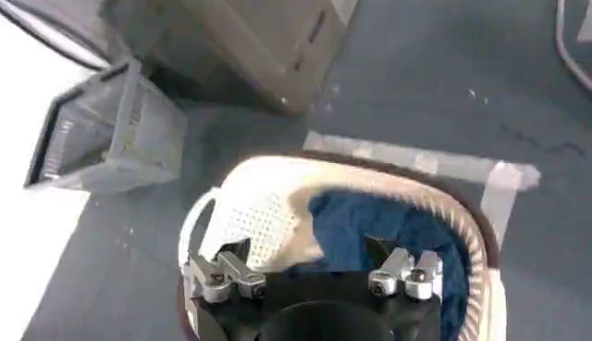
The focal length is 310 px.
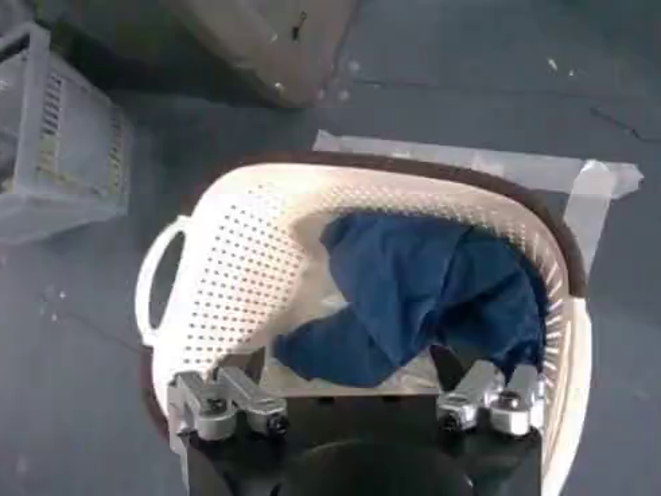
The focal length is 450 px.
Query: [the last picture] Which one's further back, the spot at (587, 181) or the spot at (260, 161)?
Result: spot at (587, 181)
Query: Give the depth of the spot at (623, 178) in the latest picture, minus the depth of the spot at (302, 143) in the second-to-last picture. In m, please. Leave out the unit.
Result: -0.181
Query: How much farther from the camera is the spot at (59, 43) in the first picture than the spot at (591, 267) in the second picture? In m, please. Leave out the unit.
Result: 0.154
